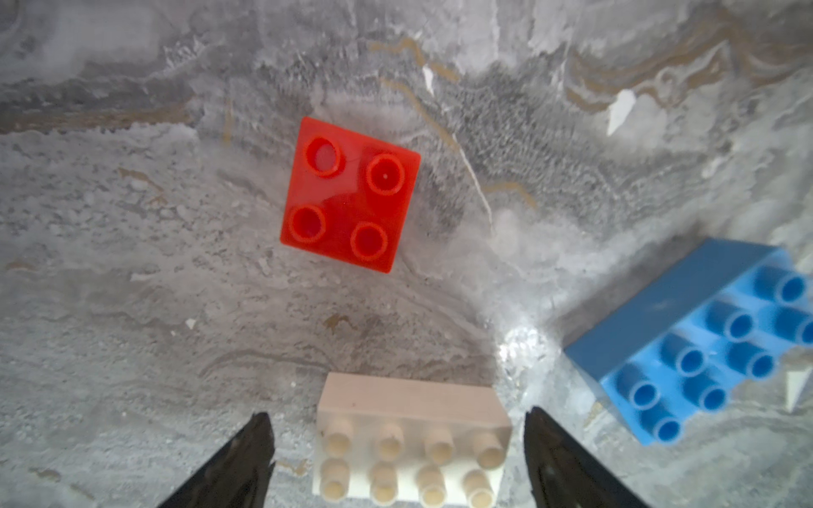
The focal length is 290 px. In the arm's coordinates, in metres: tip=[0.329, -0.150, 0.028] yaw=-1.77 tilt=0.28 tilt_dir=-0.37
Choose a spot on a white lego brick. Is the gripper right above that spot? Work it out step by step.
White lego brick: at (413, 440)
Spot straight below the gripper: (399, 421)
Error right in the image ≈ 0.005 m
Error up in the image ≈ -0.004 m
Image right, in the arm's axes = (cos(yaw), sin(yaw)) = (cos(-1.77), sin(-1.77)) = (-0.198, -0.980)
Image up, in the arm's axes = (-sin(yaw), cos(yaw)) = (0.980, -0.198)
Move = error right × image right + error up × image up = 0.005 × (-0.198, -0.980) + (-0.004) × (0.980, -0.198) = (-0.005, -0.004) m
Goal = tip + move = (0.329, -0.150) + (-0.005, -0.004) = (0.324, -0.154) m
Length of the move = √((-0.005)² + (-0.004)²) = 0.006 m
Lined up (within 0.02 m)? 0.006 < 0.02, so yes
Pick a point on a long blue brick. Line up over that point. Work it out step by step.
Long blue brick: at (704, 332)
Spot straight below the gripper: (399, 421)
Error right in the image ≈ 0.098 m
Error up in the image ≈ 0.029 m
Image right, in the arm's axes = (cos(yaw), sin(yaw)) = (cos(-1.77), sin(-1.77)) = (-0.198, -0.980)
Image up, in the arm's axes = (-sin(yaw), cos(yaw)) = (0.980, -0.198)
Move = error right × image right + error up × image up = 0.098 × (-0.198, -0.980) + 0.029 × (0.980, -0.198) = (0.009, -0.102) m
Goal = tip + move = (0.329, -0.150) + (0.009, -0.102) = (0.338, -0.252) m
Length of the move = √(0.009² + (-0.102)²) = 0.102 m
Lined up already (within 0.02 m)? 0.102 ≥ 0.02, so no
